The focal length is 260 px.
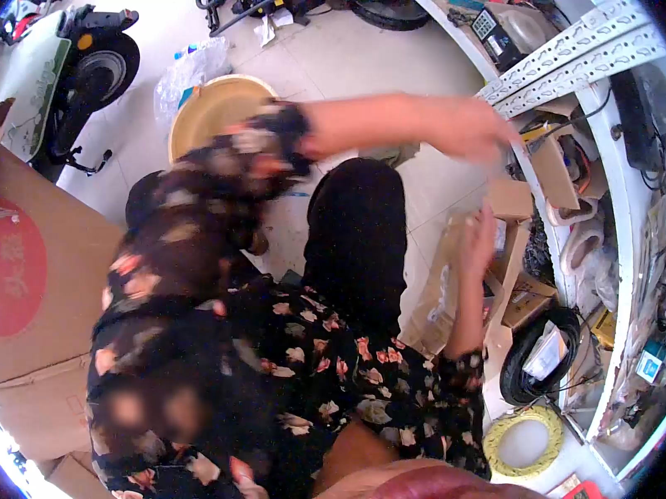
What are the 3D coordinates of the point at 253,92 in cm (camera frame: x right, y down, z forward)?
(-23.0, -46.1, 62.4)

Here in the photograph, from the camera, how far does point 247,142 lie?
0.189m

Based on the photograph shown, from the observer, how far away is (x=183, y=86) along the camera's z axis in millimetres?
539

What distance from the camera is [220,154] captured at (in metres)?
0.190

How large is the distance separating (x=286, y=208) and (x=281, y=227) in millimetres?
62

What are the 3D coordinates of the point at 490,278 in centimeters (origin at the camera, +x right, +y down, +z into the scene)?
(44.2, 8.5, 62.2)

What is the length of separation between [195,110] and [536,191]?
3.356 feet

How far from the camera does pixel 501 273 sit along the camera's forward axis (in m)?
0.614

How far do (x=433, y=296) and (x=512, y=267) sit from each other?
0.266 meters

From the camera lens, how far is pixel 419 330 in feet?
2.488

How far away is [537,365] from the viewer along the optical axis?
1.798 feet

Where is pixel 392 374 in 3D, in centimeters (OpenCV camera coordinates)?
(6.8, 14.4, 26.4)

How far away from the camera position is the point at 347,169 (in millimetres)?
343

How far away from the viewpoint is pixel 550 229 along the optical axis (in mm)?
558

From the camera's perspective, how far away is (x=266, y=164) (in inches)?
7.89
